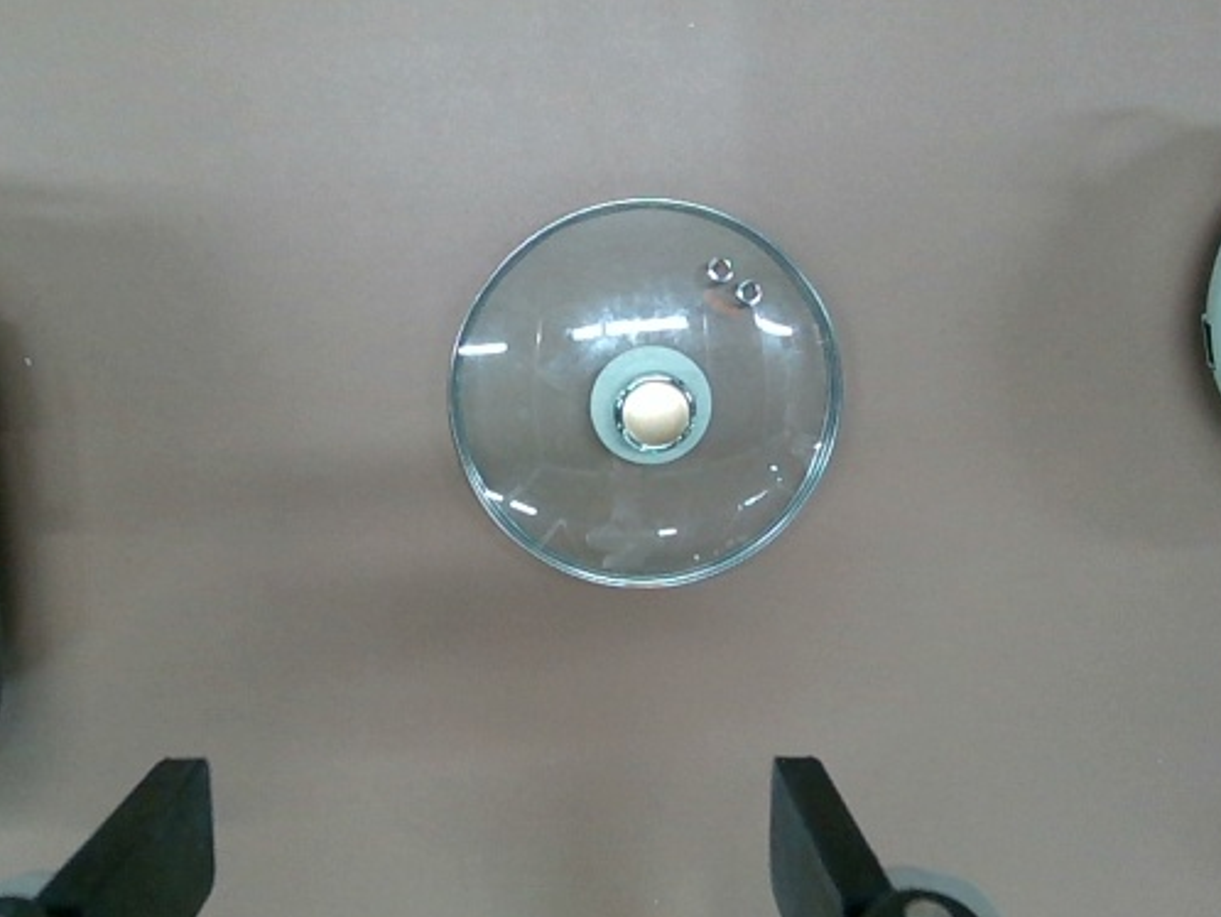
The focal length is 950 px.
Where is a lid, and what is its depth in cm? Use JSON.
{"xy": [648, 371], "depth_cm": 54.9}
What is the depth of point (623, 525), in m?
0.602
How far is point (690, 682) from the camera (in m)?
0.623
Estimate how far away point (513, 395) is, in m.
0.585
